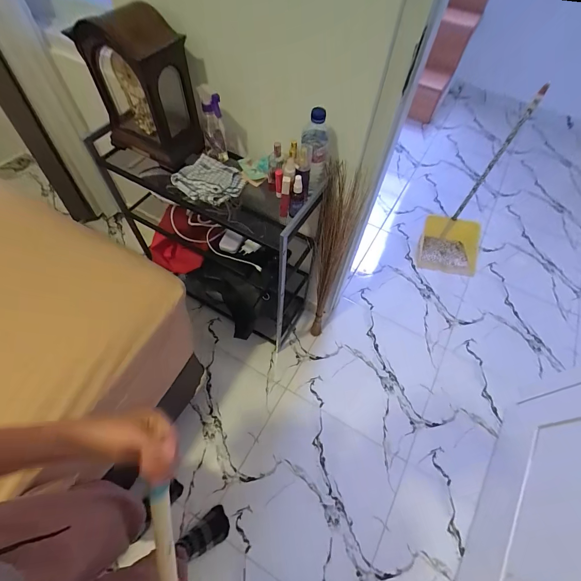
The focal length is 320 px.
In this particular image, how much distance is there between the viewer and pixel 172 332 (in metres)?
0.860

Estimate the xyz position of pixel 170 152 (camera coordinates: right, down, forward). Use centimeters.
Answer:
(-31.9, -36.7, 83.9)

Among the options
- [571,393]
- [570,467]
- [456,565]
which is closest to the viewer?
[570,467]

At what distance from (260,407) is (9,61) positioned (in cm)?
143.2

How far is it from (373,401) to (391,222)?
964 millimetres

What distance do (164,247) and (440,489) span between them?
125.8 cm

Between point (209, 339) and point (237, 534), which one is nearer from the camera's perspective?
point (237, 534)

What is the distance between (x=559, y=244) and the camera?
1658mm

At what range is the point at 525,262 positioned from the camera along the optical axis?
1592 mm

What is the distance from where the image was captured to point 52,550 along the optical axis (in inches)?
16.97

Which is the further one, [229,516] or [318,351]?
[318,351]

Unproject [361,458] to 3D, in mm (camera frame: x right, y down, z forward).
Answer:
(253, 596, 1116)

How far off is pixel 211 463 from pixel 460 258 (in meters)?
1.443

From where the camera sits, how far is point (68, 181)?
4.416 feet

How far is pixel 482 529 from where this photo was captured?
1.011 m

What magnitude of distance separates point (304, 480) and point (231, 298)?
0.680 m

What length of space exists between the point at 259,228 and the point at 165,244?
325 millimetres

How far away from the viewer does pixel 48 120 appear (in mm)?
1143

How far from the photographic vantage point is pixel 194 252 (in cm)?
105.1

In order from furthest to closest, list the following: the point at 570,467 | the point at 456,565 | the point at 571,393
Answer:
the point at 571,393 > the point at 456,565 > the point at 570,467

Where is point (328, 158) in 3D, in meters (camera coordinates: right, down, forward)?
(0.091, -0.317, 0.758)

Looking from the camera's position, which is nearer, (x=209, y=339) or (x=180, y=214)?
(x=180, y=214)

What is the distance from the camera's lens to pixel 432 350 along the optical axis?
1.342 meters
